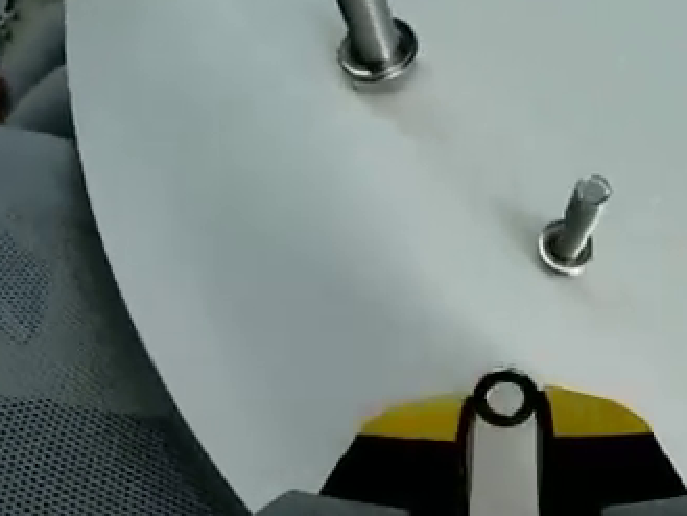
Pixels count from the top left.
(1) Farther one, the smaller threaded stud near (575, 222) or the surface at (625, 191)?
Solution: The surface at (625, 191).
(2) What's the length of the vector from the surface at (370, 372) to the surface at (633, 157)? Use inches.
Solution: 5.4 in.
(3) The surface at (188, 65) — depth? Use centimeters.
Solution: 25.1 cm.
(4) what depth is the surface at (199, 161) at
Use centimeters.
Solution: 22.2 cm.
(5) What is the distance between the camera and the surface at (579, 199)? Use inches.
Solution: 4.0 in.
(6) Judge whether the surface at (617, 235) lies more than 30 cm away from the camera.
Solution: No.
